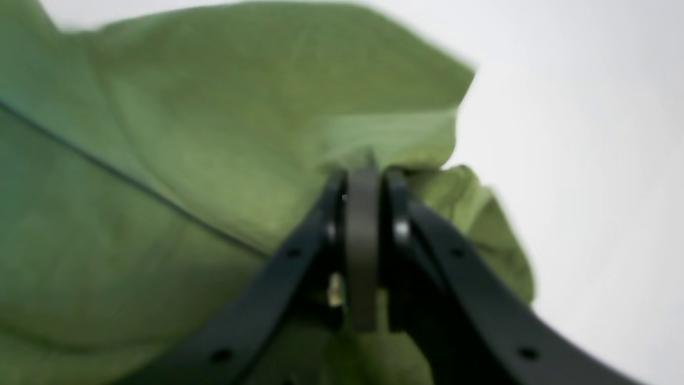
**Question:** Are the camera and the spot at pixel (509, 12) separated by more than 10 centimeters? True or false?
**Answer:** true

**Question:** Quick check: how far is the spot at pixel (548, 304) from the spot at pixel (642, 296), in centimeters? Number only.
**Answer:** 6.7

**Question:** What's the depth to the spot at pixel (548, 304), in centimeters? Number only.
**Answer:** 22.2

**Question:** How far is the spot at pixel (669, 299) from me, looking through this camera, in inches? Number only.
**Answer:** 9.0

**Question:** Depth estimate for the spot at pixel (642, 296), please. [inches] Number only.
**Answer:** 8.9

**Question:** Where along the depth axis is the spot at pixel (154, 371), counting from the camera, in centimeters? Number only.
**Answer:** 5.6

